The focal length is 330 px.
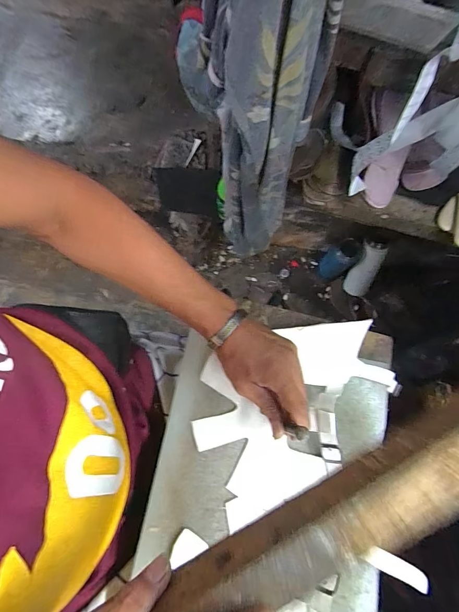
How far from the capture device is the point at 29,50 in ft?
3.81

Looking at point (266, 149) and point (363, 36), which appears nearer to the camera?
point (363, 36)

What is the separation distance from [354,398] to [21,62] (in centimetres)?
145.7

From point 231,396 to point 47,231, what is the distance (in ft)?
0.94

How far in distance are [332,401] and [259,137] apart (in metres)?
0.33

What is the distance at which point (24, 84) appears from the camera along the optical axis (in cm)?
105.2

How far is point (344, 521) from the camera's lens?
19.7 cm

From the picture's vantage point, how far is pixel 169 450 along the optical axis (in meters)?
0.41

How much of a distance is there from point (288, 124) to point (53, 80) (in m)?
1.12

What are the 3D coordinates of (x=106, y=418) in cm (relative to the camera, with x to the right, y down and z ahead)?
(-14.0, 12.9, 37.6)

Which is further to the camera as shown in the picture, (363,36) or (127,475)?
(127,475)

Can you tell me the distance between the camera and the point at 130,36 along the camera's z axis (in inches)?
46.01

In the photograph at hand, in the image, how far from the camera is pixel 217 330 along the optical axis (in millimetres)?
379

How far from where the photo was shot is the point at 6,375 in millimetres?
221

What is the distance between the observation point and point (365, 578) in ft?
1.24

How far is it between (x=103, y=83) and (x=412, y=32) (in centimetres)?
115.8

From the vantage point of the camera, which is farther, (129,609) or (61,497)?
(61,497)

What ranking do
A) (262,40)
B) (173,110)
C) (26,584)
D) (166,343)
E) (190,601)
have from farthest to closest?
(173,110), (166,343), (262,40), (26,584), (190,601)

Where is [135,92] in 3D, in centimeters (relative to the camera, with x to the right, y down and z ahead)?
(-31.2, -70.8, 109.4)

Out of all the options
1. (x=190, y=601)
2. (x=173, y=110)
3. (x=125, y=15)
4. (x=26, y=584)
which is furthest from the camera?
(x=125, y=15)

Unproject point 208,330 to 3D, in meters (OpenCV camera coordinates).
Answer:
(-0.024, 0.029, 0.380)

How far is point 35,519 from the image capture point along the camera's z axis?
0.841ft

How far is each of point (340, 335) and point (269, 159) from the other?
0.26 metres
